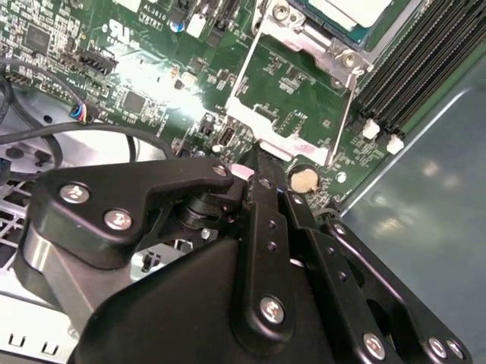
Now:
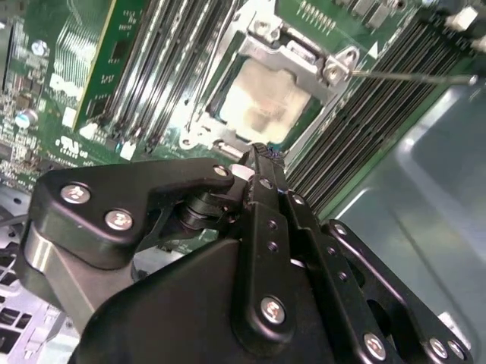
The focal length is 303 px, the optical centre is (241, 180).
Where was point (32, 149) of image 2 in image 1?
[73, 37]
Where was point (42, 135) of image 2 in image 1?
[87, 17]
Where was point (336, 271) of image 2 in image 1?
on the gripper
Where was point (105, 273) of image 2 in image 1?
on the gripper
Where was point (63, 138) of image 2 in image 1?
[112, 22]
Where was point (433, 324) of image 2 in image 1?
on the gripper
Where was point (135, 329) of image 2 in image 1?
on the gripper
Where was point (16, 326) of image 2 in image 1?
hidden
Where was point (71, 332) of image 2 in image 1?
hidden
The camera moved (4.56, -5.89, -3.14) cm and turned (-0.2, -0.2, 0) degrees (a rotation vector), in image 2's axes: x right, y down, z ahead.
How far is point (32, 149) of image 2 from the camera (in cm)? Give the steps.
Same point in image 1: (73, 37)
Lens distortion: small
Corrected for the turn = (73, 37) rotated by (0.2, 0.2, 0) degrees = (74, 36)
Parallax in y = 36 - 149 = -113 px
Pixels from centre = 36 - 180 = -144 px
Depth = (focal length * move down - pixels from centre * move ahead) / parallax = (303 * (-5.89) - (-144) * (-3.14)) / (-113) = (-1784.67 - 452.16) / (-113) = -2236.83 / (-113) = 19.8 cm
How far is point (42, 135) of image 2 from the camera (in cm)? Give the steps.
Same point in image 1: (87, 17)
Lens distortion: small
Corrected for the turn = (87, 17) rotated by (0.2, 0.2, 0) degrees = (88, 16)
Parallax in y = 16 - 135 = -119 px
Pixels from centre = 16 - 180 = -164 px
Depth = (focal length * move down - pixels from centre * move ahead) / parallax = (303 * (-5.89) - (-164) * (-3.14)) / (-119) = (-1784.67 - 514.96) / (-119) = -2299.63 / (-119) = 19.3 cm
